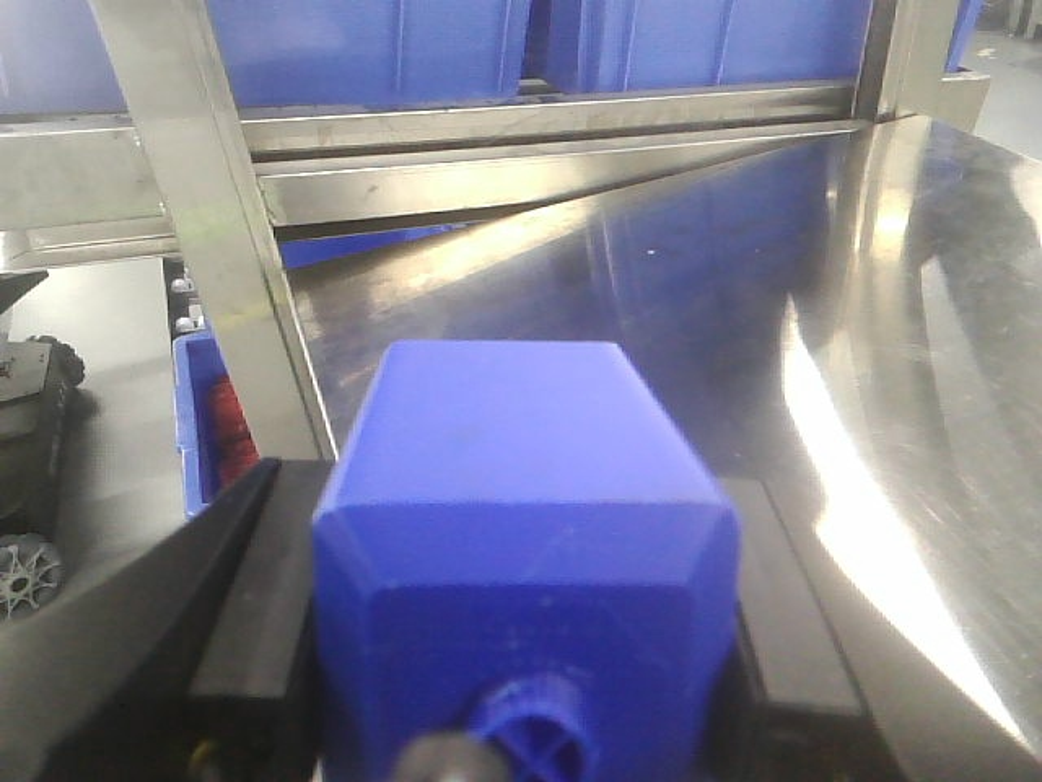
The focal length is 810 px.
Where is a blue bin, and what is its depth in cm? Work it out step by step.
Position in the image: (526, 538)
Opposite edges: (315, 562), (736, 562)
Span in the image = 736 - 315 = 421 px
Real span ≈ 4.0 cm
Depth = focal length * real span / span in the image = 810 * 4.0 / 421 = 7.7 cm
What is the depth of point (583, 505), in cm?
7.7
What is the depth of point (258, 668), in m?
0.080
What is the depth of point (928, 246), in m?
0.563
